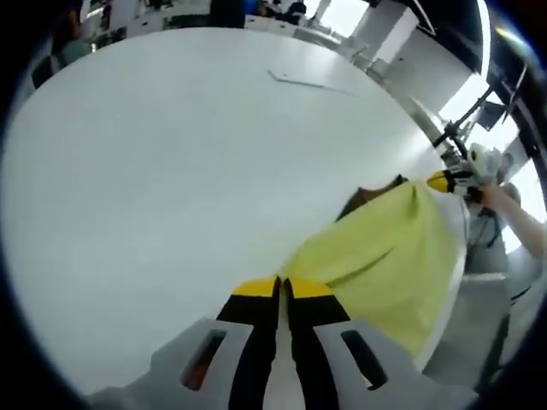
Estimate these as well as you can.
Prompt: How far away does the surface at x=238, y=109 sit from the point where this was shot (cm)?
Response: 21.1 cm

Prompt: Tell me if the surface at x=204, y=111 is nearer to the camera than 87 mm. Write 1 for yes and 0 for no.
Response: 0

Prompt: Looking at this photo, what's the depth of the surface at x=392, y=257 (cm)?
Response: 17.1 cm

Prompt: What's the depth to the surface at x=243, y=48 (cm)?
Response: 36.0 cm

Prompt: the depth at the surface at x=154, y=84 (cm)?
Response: 18.9 cm

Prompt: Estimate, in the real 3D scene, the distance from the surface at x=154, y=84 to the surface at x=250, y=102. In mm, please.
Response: 169 mm

